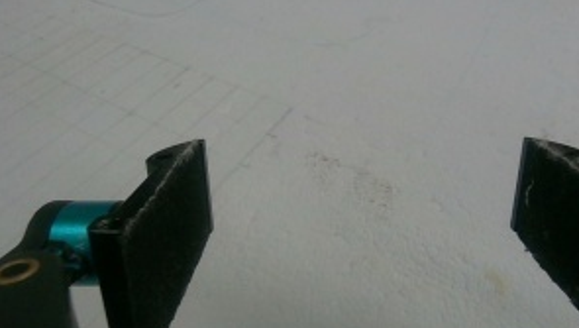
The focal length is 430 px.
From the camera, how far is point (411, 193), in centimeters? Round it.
19 centimeters.
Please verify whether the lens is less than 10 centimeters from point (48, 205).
Yes.
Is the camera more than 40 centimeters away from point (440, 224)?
No.
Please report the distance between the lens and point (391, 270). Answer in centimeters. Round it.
17 centimeters.
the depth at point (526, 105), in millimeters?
228 millimeters.
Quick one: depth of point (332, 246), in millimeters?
178 millimeters.
